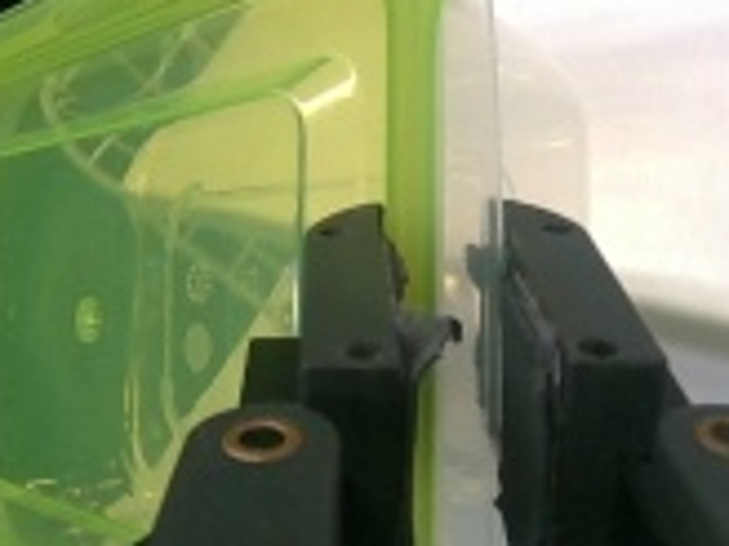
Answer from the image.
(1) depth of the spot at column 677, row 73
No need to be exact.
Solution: 19 cm.
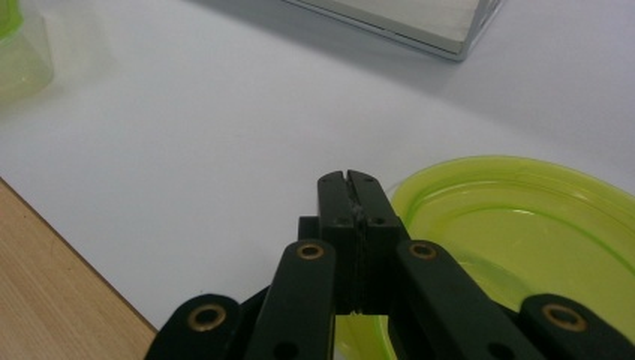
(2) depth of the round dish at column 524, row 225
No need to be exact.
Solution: 17 cm.
